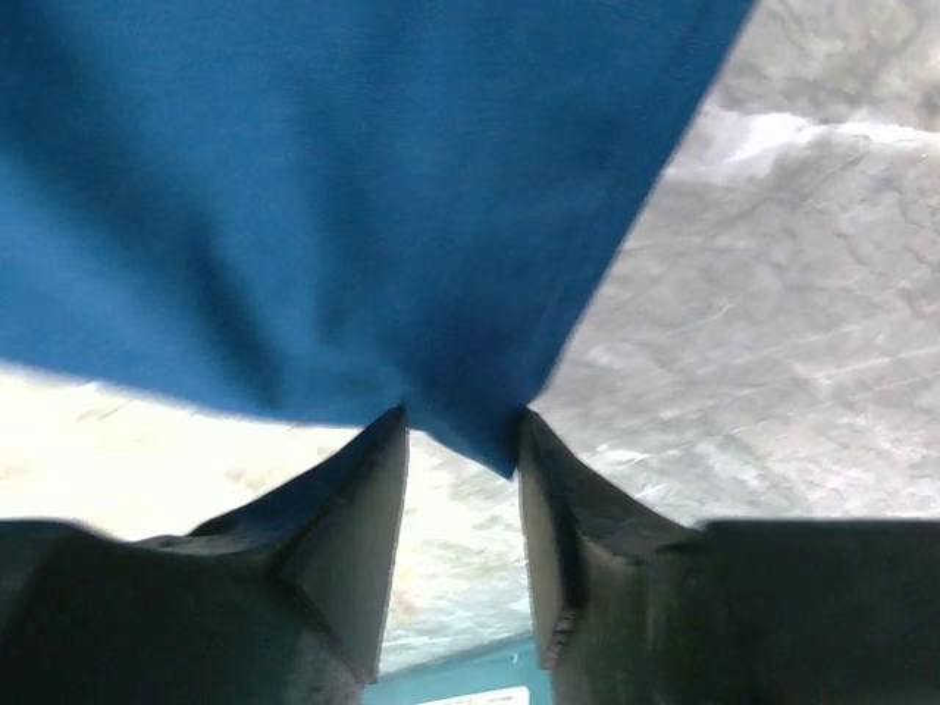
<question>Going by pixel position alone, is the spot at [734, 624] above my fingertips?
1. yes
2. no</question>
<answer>2</answer>
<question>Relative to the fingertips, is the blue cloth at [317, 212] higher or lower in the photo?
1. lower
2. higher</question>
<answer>2</answer>
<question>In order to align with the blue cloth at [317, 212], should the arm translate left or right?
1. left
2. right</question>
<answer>1</answer>
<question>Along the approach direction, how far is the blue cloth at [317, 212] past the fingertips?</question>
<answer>1.1 centimeters.</answer>
